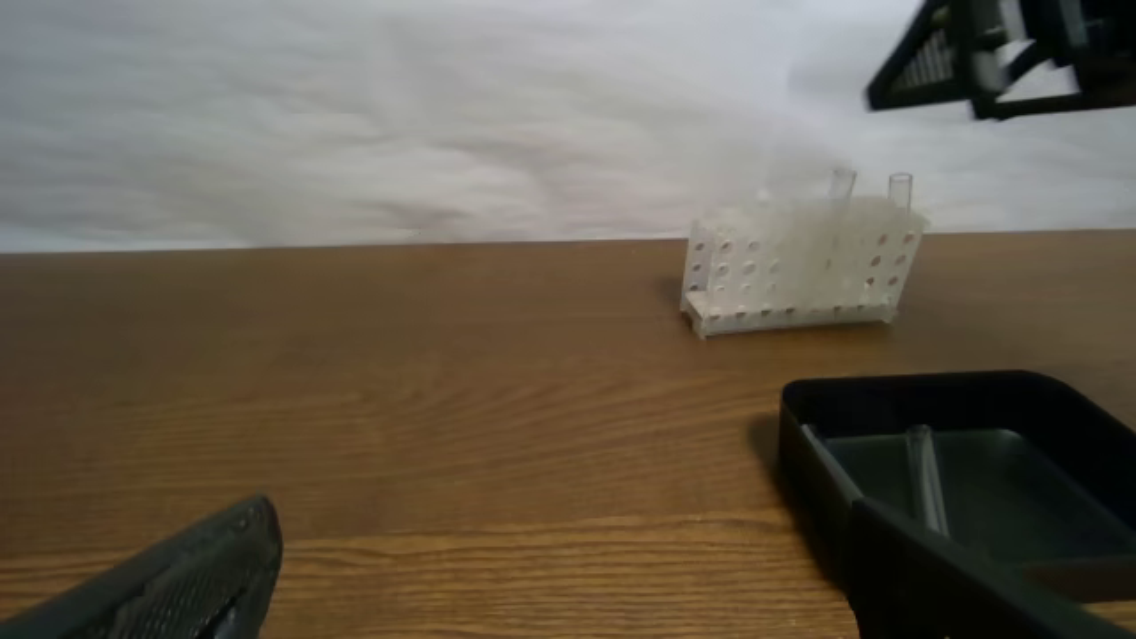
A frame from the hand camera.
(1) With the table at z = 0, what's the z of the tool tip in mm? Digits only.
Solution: 173
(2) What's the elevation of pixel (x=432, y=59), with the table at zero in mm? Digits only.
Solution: 187
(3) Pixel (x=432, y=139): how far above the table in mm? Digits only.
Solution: 114
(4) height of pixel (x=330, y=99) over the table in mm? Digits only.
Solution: 153
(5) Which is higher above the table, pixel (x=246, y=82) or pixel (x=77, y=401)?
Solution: pixel (x=246, y=82)
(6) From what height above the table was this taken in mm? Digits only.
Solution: 253
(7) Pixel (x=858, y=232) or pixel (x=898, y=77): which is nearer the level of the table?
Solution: pixel (x=858, y=232)
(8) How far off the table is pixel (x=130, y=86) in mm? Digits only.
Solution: 165
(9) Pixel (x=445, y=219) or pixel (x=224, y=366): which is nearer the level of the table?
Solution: pixel (x=224, y=366)
